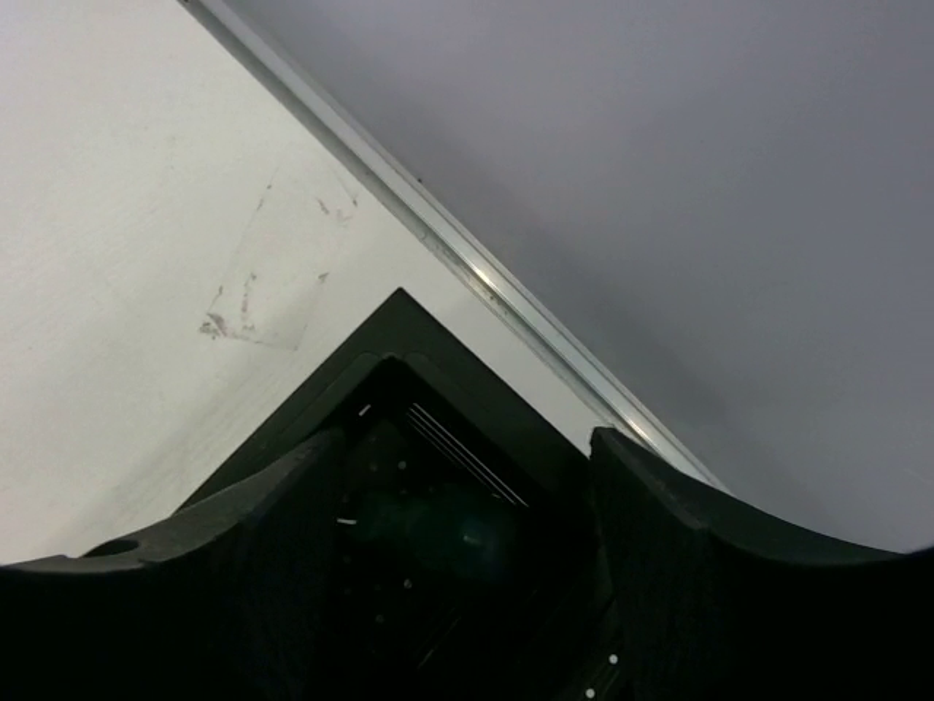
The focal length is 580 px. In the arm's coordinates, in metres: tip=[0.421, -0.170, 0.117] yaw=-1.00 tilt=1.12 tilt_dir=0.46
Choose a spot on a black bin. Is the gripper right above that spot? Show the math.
Black bin: at (383, 339)
Spot straight below the gripper: (417, 471)
Offset right in the image ~ -0.023 m
Offset up in the image ~ 0.027 m
Image right, in the arm's axes = (cos(yaw), sin(yaw)) = (cos(-1.00), sin(-1.00)) = (0.540, -0.841)
Image up, in the arm's axes = (-sin(yaw), cos(yaw)) = (0.841, 0.540)
Move = offset right * image right + offset up * image up = -0.023 * (0.540, -0.841) + 0.027 * (0.841, 0.540) = (0.010, 0.034) m
New position = tip + move = (0.421, -0.170) + (0.010, 0.034) = (0.431, -0.136) m
Distance to move = sqrt(0.010**2 + 0.034**2) = 0.035 m
Lined up (within 0.02 m)? 0.035 >= 0.02, so no
